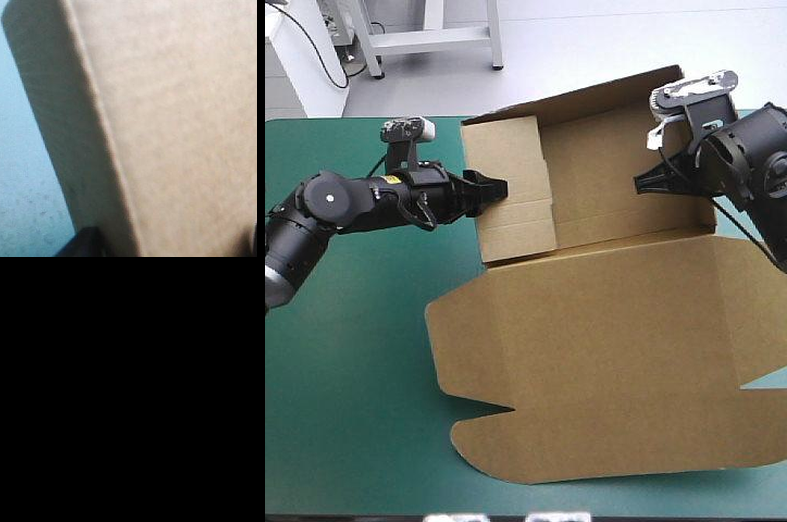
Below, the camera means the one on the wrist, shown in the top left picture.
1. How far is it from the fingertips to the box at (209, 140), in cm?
~4 centimeters
